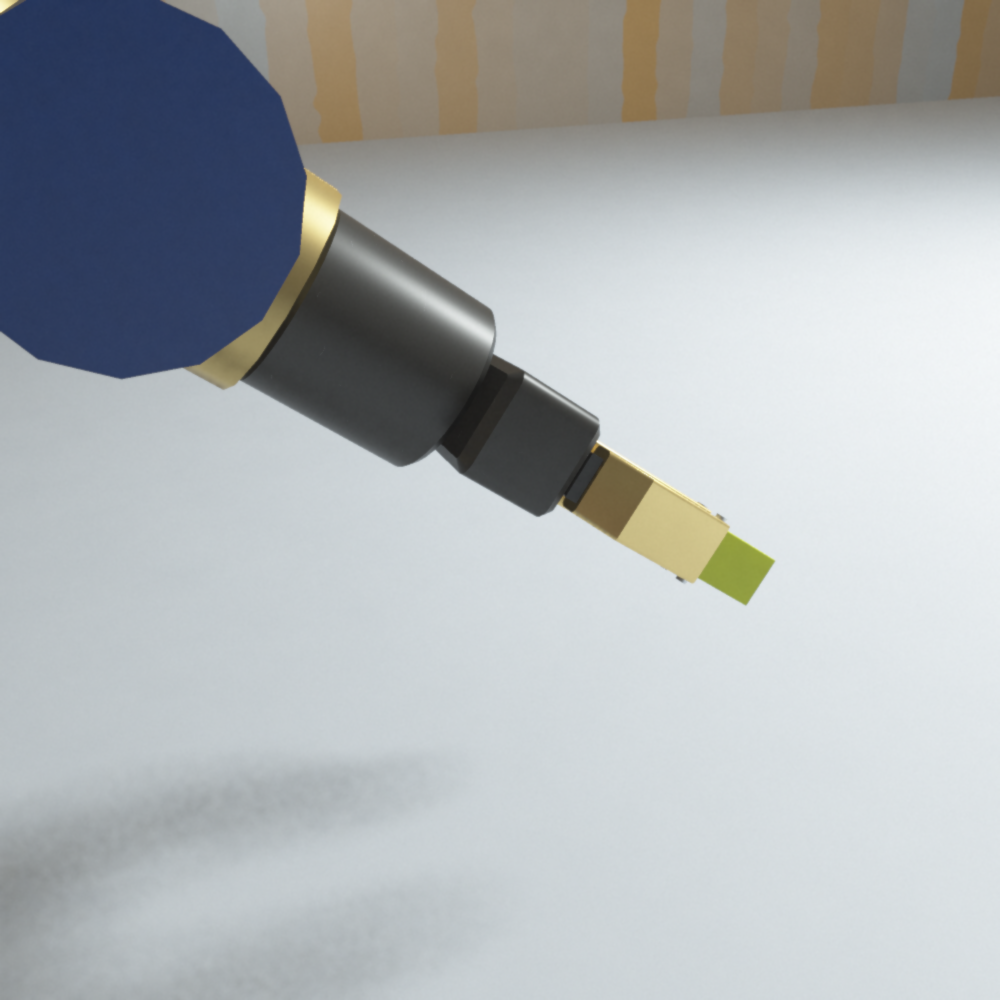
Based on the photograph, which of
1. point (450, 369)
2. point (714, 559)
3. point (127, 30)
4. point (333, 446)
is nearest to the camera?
point (127, 30)

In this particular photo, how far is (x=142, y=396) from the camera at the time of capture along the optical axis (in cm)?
100.0

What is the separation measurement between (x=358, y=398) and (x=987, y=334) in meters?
0.971

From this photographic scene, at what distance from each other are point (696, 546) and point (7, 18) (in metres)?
0.269

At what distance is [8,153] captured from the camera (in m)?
0.267

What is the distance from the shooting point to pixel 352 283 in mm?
335

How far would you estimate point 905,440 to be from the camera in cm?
84.4

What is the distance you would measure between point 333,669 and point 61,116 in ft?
1.168

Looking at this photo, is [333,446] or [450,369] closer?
[450,369]

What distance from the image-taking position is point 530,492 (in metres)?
0.354

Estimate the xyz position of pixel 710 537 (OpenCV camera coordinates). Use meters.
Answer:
(0.078, 0.014, 0.377)

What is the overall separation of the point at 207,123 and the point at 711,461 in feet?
1.933

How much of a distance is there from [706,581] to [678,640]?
0.190 metres

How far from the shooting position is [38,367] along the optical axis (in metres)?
1.097

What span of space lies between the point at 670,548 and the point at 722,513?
372mm

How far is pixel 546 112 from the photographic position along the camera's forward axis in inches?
133.35

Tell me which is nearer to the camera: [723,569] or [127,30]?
[127,30]

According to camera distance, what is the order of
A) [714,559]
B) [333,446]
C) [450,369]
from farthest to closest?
[333,446] → [714,559] → [450,369]

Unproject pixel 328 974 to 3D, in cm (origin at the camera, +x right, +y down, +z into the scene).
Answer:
(-6.5, 17.9, 38.3)

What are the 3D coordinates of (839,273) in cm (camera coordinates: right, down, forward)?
(46.5, -31.0, 139.0)

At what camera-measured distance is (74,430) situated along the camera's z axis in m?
0.919

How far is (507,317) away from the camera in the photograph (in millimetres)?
1230

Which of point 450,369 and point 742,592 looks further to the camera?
point 742,592
